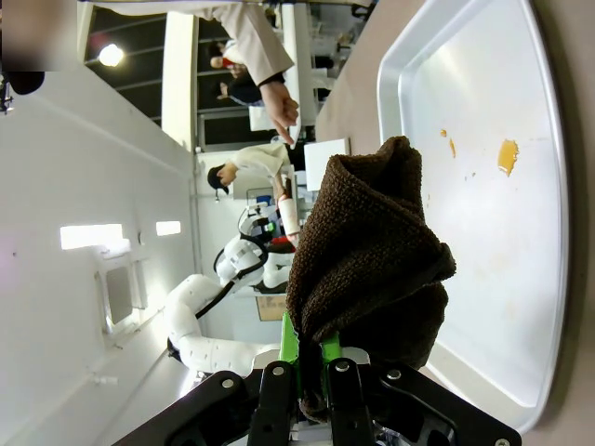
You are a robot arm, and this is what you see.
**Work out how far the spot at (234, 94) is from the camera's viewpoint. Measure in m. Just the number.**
3.80

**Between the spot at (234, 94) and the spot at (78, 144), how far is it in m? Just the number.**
2.02

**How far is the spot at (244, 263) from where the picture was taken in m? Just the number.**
1.25

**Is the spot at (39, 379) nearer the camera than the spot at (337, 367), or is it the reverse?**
spot at (337, 367)

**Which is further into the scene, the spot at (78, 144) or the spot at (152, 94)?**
spot at (152, 94)

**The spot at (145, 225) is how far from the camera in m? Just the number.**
3.70

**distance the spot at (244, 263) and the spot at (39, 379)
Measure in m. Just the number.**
1.70

